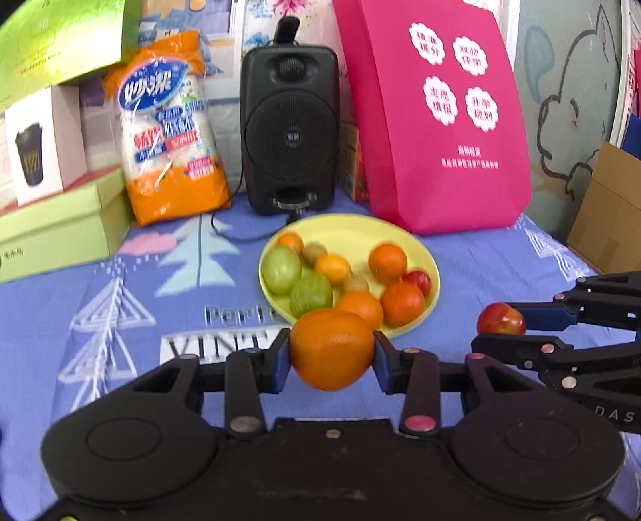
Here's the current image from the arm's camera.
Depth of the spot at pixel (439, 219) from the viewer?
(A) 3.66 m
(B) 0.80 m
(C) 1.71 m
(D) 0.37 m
D
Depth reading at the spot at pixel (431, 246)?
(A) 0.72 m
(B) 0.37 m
B
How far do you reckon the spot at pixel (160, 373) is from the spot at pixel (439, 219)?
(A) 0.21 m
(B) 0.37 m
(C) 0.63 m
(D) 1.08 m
B
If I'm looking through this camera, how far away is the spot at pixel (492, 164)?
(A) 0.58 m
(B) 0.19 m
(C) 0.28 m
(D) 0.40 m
D
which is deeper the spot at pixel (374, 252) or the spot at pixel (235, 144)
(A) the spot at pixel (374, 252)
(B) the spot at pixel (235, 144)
B
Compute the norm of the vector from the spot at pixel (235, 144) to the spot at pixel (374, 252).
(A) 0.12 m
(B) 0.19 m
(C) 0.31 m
C
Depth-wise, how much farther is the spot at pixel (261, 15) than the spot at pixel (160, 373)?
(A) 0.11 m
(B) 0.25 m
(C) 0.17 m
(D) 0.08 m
B
